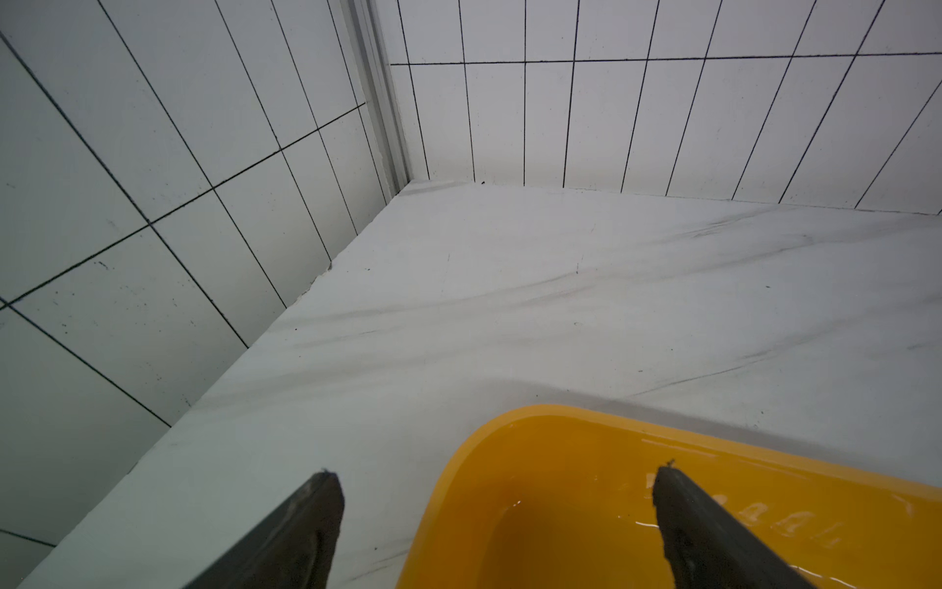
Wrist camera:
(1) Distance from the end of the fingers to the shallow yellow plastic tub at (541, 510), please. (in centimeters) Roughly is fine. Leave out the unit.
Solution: 10
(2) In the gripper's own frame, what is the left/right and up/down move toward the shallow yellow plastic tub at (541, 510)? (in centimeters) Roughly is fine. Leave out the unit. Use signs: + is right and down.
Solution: 3, 8
